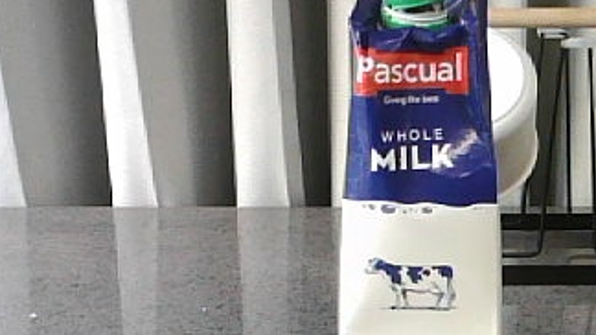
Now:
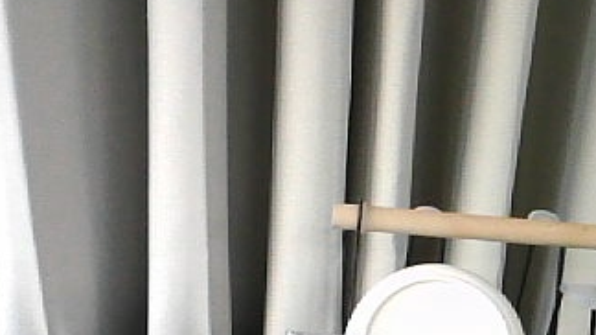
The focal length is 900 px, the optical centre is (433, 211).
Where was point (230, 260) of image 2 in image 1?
[299, 123]
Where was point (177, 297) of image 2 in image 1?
[258, 154]
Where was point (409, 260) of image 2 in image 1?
hidden
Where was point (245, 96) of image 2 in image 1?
out of view
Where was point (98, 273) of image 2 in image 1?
[193, 144]
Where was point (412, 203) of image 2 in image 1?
hidden
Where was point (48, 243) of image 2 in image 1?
[153, 114]
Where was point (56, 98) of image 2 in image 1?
out of view
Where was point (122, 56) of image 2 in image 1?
out of view
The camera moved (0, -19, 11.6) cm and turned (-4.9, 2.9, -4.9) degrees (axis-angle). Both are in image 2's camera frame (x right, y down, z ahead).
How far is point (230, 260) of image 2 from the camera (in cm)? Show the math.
Same point in image 1: (299, 123)
Lens distortion: small
With the camera's turn undone = (299, 123) rotated by (4.9, -2.9, 4.9) degrees = (262, 30)
Disparity in y = 30 - 260 = -230 px
Pixels from centre = 30 - 211 = -181 px
Depth = (focal length * move down - pixels from centre * move ahead) / disparity = (900 * (-19) - (-181) * 11.6) / (-230) = (-17100 - (-2099.6)) / (-230) = -15000.4 / (-230) = 65.2 cm
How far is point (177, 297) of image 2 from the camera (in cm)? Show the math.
Same point in image 1: (258, 154)
Lens distortion: small
With the camera's turn undone = (258, 154) rotated by (4.9, -2.9, 4.9) degrees = (217, 58)
Disparity in y = 58 - 297 = -239 px
Pixels from centre = 58 - 211 = -153 px
Depth = (focal length * move down - pixels from centre * move ahead) / disparity = (900 * (-19) - (-153) * 11.6) / (-239) = (-17100 - (-1774.8)) / (-239) = -15325.2 / (-239) = 64.1 cm
